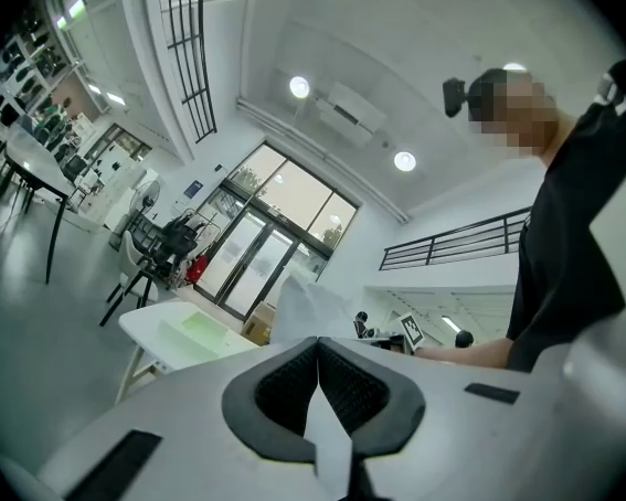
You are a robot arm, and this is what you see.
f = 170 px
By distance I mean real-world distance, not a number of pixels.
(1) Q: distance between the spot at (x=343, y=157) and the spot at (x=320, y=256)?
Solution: About 2942 mm apart.
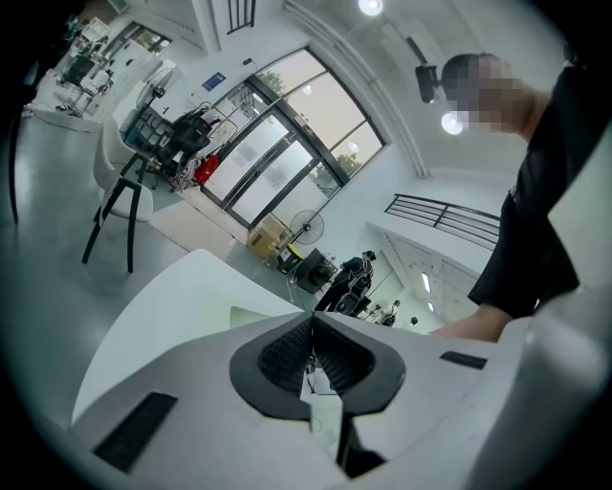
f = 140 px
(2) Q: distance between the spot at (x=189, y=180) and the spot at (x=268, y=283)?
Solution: About 2421 mm apart.
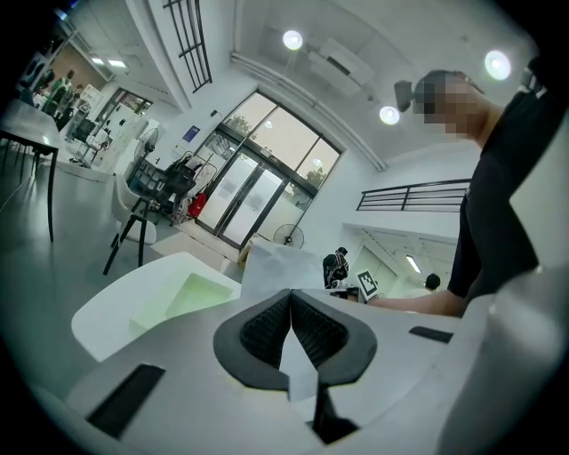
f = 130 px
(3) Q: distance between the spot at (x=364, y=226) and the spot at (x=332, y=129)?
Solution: About 3053 mm apart.
